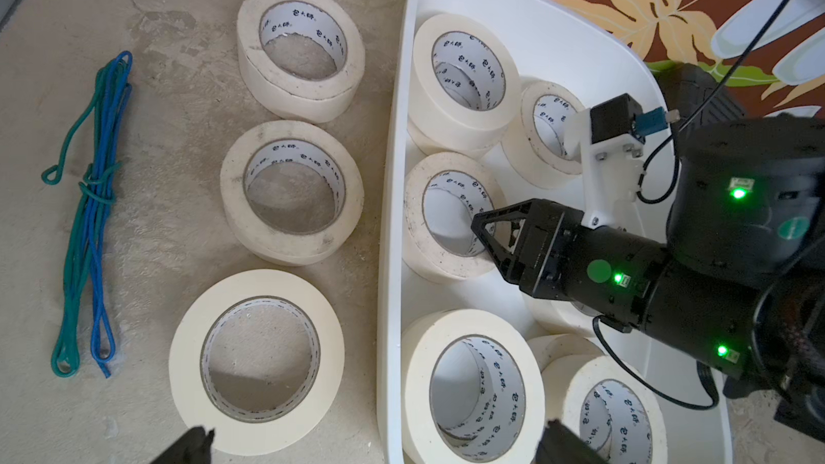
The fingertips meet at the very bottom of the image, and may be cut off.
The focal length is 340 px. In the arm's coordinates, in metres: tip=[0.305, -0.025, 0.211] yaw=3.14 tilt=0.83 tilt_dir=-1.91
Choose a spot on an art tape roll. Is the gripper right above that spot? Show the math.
Art tape roll: at (281, 9)
Going straight down, the gripper lands at: (302, 398)
Gap right in the picture: about -0.041 m
Gap up in the picture: about 0.320 m
Picture right, in the arm's axes = (cos(yaw), sin(yaw)) = (cos(3.14), sin(3.14)) = (-1.000, 0.002)
Picture up, in the arm's axes = (-sin(yaw), cos(yaw)) = (-0.002, -1.000)
Move = gap right * picture right + gap up * picture up = -0.041 * (-1.000, 0.002) + 0.320 * (-0.002, -1.000) = (0.040, -0.320) m
Target = tip + move = (0.305, -0.025) + (0.040, -0.320) = (0.345, -0.345) m
Length of the move = sqrt(0.040^2 + (-0.320)^2) = 0.322 m
Lined up (within 0.02 m)? 0.322 >= 0.02, so no
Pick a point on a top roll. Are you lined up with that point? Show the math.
Top roll: at (465, 86)
Going straight down, the gripper lands at: (302, 398)
Gap right in the picture: about 0.159 m
Gap up in the picture: about 0.297 m
Picture right, in the arm's axes = (cos(yaw), sin(yaw)) = (cos(3.14), sin(3.14)) = (-1.000, 0.002)
Picture up, in the arm's axes = (-sin(yaw), cos(yaw)) = (-0.002, -1.000)
Move = gap right * picture right + gap up * picture up = 0.159 * (-1.000, 0.002) + 0.297 * (-0.002, -1.000) = (-0.160, -0.297) m
Target = tip + move = (0.305, -0.025) + (-0.160, -0.297) = (0.145, -0.322) m
Length of the move = sqrt((-0.160)^2 + (-0.297)^2) = 0.337 m
Lined up (within 0.02 m)? 0.337 >= 0.02, so no
